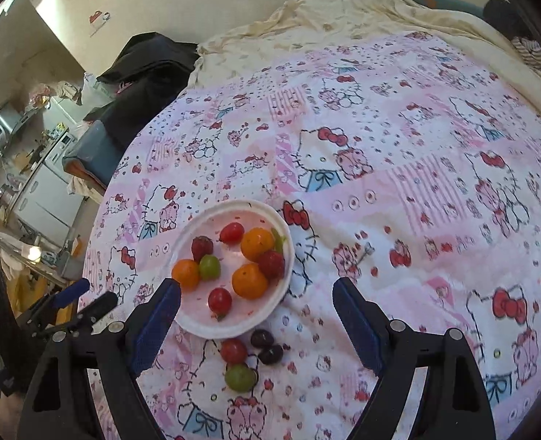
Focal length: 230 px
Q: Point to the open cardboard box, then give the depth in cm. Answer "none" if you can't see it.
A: none
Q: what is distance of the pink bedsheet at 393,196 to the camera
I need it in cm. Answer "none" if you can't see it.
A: 24.4
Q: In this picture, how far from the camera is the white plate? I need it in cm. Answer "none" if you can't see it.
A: 24.7
